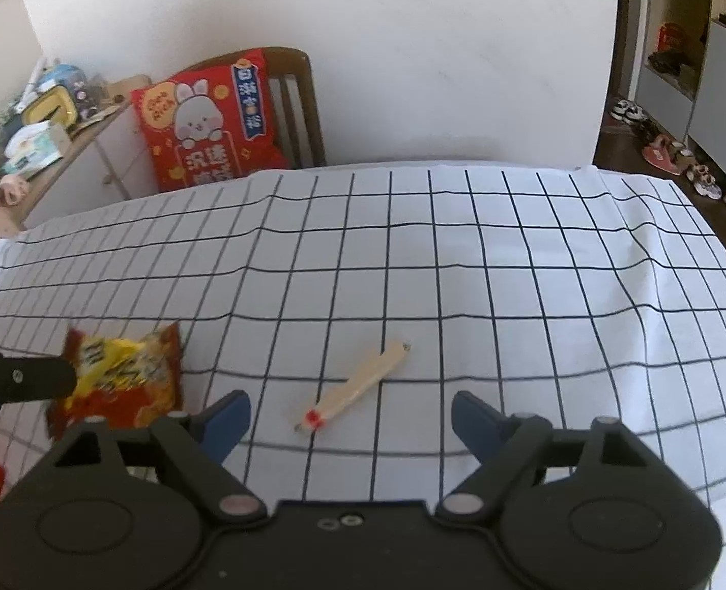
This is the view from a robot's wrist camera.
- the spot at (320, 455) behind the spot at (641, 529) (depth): 6.4 in
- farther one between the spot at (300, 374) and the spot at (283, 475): the spot at (300, 374)
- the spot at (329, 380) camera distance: 9.2 in
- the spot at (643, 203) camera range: 11.6 in
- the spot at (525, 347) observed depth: 9.0 in
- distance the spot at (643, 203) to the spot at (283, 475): 15.6 in
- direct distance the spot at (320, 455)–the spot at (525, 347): 5.7 in
